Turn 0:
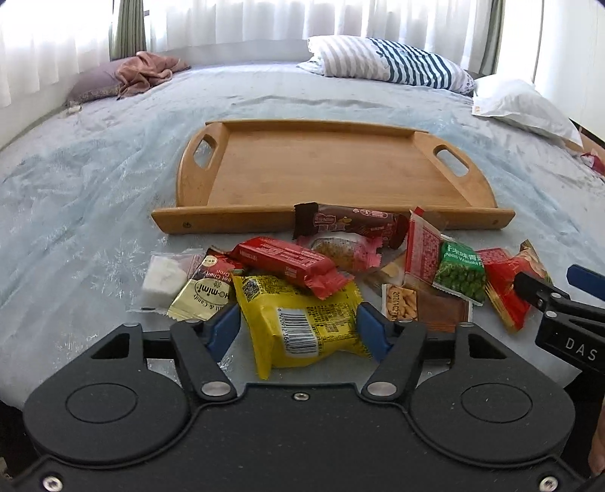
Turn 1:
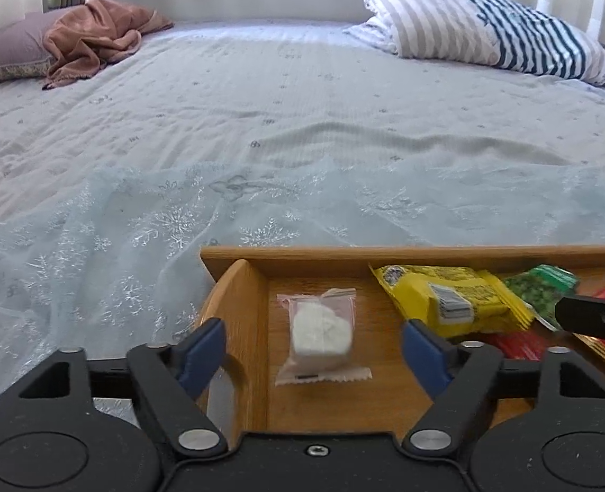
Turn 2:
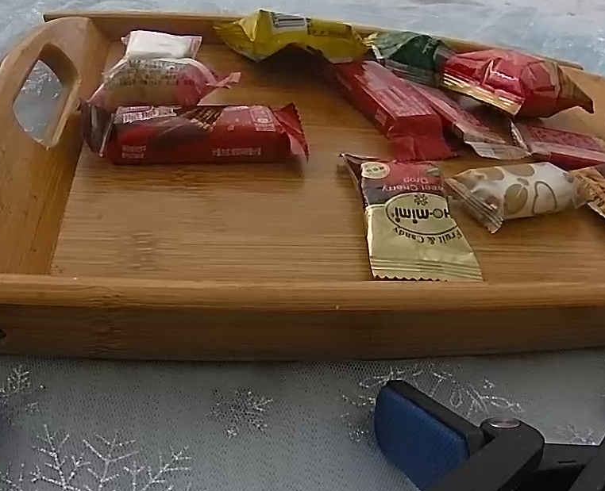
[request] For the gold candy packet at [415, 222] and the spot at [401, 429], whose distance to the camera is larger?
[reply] The gold candy packet at [415, 222].
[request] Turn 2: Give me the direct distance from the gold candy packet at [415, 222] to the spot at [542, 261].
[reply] 6 centimeters.
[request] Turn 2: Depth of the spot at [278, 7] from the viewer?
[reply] 45 centimeters.
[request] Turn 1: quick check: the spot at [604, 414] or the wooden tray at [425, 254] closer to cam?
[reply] The spot at [604, 414].
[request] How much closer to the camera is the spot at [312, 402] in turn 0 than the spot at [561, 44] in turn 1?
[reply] 89 centimeters.
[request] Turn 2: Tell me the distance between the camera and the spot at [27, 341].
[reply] 14 centimeters.
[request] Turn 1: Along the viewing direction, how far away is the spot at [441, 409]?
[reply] 7 centimeters.
